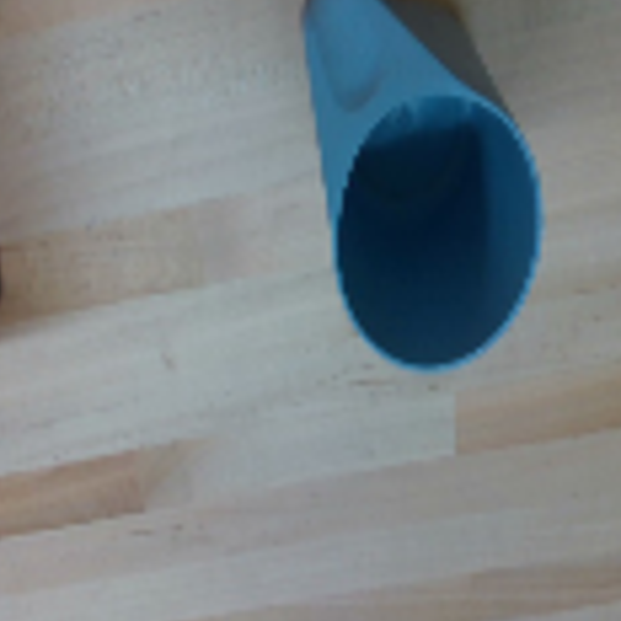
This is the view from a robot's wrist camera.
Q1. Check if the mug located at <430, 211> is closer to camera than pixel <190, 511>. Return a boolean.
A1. true

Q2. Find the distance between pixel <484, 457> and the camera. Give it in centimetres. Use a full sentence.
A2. The estimated depth of pixel <484, 457> from the camera is 41.0 centimetres.

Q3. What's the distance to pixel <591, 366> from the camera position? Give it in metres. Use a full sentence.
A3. Seen from the camera, pixel <591, 366> lies at a depth of 0.387 metres.

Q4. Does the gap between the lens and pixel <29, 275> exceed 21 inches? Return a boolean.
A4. false

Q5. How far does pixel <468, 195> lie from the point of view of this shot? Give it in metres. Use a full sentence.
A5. The depth of pixel <468, 195> is 0.326 metres.

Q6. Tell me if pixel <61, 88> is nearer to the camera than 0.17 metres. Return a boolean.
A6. false

